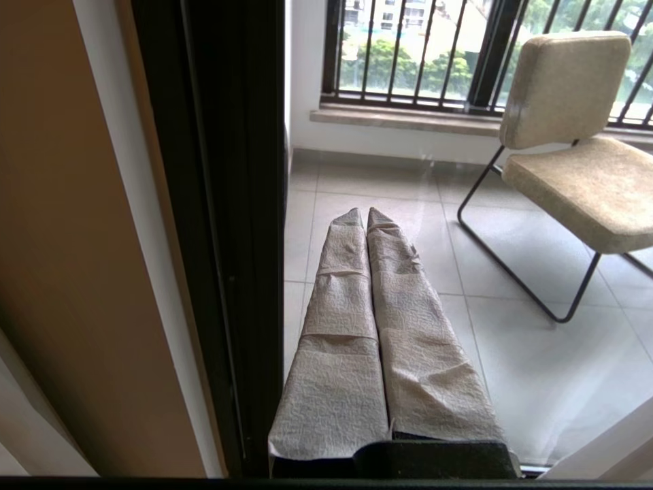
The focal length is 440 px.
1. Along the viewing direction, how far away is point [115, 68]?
14.3 inches
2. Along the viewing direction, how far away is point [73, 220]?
16.3 inches
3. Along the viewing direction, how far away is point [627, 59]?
66.0 inches
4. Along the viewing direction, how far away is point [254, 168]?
21.1 inches
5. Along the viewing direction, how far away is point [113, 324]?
20.1 inches
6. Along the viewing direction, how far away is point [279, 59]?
17.3 inches
